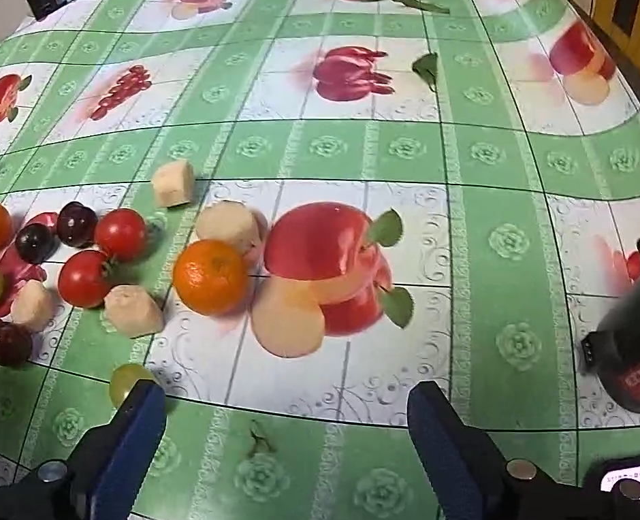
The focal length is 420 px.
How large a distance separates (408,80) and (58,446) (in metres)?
0.332

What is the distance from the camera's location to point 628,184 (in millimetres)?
212

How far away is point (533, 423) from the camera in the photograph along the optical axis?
0.153 m

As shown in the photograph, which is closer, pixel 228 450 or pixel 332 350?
pixel 228 450

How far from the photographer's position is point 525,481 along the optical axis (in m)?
0.069

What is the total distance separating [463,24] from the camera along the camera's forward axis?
13.89 inches

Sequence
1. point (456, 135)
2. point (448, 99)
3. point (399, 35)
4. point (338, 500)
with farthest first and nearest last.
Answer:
point (399, 35) > point (448, 99) > point (456, 135) > point (338, 500)

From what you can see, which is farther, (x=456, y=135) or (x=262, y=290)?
(x=456, y=135)

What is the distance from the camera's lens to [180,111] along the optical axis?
305 millimetres

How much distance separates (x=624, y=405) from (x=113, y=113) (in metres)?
0.415

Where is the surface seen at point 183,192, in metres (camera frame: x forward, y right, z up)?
(0.230, -0.078, 0.039)

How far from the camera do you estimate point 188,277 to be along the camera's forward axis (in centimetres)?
18.0

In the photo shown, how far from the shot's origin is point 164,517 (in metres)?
0.145

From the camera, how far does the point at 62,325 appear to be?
0.671ft

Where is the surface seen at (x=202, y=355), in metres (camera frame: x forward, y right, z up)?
(0.188, -0.055, -0.045)

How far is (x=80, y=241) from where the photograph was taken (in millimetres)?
226

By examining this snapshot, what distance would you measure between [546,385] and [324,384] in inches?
3.96

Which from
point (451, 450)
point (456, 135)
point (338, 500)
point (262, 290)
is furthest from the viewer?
point (456, 135)

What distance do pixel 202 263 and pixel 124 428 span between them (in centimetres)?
10.4

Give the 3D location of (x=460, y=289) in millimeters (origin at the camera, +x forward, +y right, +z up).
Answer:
(194, 68, -14)

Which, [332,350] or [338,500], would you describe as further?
[332,350]

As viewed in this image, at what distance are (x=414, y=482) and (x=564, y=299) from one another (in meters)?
0.114

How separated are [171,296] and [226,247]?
47 millimetres
